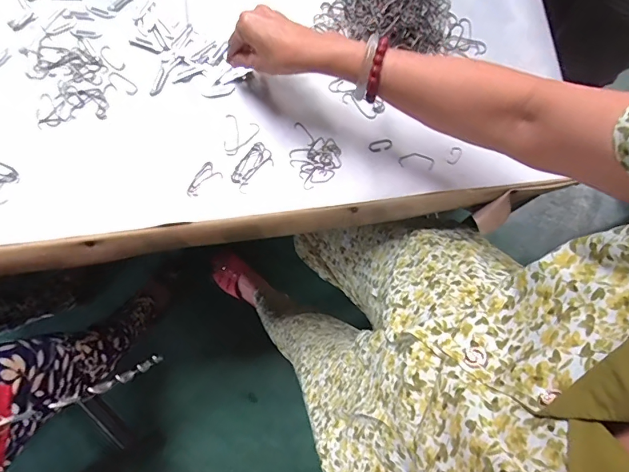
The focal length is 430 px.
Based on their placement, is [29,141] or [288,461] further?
[288,461]

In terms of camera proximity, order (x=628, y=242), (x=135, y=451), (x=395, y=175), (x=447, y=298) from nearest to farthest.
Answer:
(x=628, y=242) → (x=447, y=298) → (x=395, y=175) → (x=135, y=451)

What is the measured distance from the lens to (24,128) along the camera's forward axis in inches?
21.41

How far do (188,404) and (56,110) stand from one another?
87.4 cm

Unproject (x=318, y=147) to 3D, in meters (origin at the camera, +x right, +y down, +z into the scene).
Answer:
(0.006, -0.107, 0.518)

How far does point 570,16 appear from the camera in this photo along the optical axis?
673 millimetres

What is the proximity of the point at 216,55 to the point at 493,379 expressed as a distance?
47.8cm

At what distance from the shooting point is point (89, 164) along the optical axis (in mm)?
536

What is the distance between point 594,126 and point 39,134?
0.593 metres

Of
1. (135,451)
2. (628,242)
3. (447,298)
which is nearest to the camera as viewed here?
(628,242)

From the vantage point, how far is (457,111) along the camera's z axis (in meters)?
0.392

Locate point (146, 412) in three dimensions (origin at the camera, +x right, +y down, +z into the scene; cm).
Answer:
(-43.8, 46.2, 115.3)

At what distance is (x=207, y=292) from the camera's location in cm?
123.4

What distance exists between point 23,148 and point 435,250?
512mm

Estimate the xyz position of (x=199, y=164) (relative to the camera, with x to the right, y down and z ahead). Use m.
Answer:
(-0.137, -0.085, 0.521)

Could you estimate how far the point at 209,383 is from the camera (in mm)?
1180

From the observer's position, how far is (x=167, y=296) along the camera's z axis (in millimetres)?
1215

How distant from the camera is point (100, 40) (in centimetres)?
56.5

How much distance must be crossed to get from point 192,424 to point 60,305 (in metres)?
0.465

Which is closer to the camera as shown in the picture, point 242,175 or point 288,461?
point 242,175

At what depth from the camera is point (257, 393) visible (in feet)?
3.882

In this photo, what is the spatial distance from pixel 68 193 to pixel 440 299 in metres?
0.450

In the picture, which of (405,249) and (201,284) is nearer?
(405,249)
